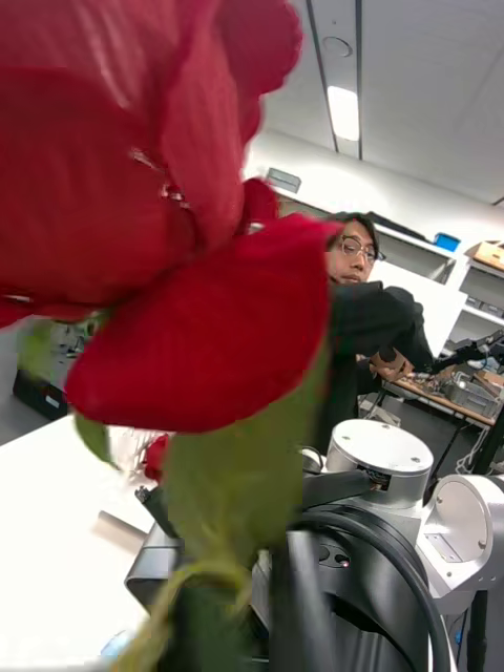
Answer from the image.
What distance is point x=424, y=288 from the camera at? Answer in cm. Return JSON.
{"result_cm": 249.5}

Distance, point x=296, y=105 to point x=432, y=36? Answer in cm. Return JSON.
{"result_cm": 191.1}

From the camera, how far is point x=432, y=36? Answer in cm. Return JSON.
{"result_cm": 273.8}

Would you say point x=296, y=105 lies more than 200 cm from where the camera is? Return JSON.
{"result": true}

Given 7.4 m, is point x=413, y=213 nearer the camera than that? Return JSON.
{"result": true}

